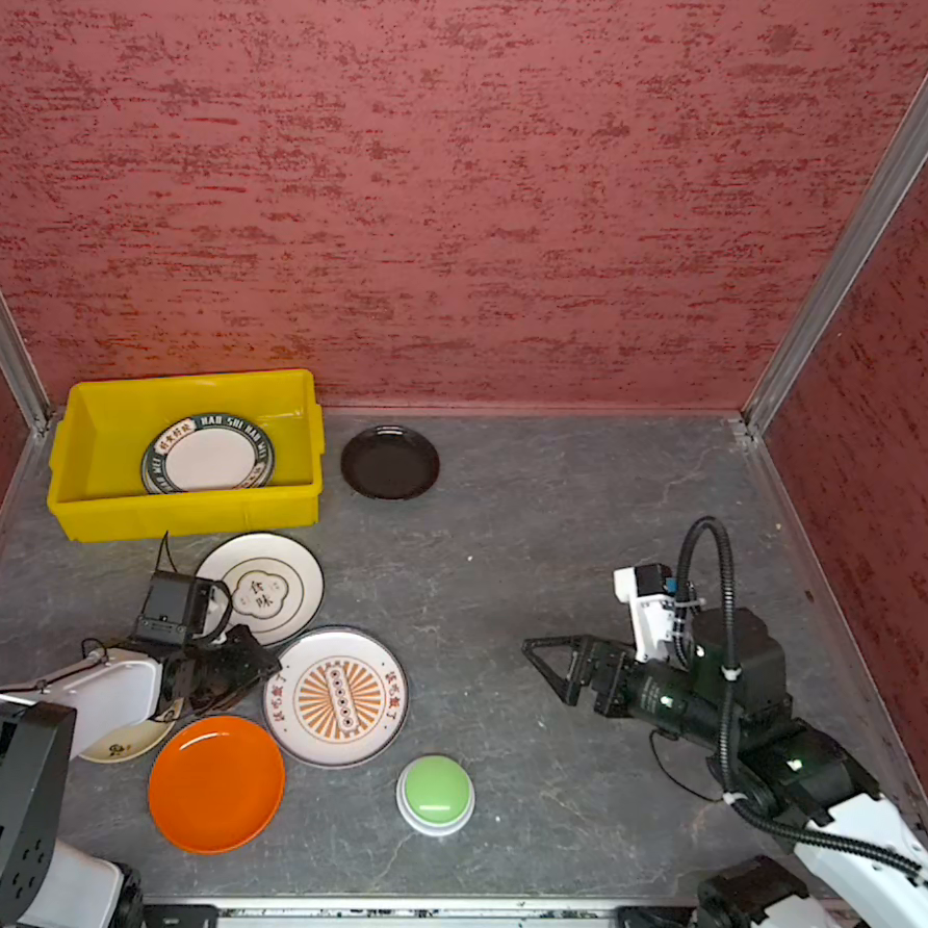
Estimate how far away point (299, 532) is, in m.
1.100
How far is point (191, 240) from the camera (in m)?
1.036
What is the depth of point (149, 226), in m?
1.021
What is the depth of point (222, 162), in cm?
95.0
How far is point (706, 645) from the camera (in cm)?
60.1
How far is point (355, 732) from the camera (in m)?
0.896
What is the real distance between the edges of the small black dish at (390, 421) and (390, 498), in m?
0.124
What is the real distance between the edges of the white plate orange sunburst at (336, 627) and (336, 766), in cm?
17.2
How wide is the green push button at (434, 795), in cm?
9.1
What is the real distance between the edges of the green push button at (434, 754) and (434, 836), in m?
0.088
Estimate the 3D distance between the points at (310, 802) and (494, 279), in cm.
73.5
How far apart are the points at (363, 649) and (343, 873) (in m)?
0.258
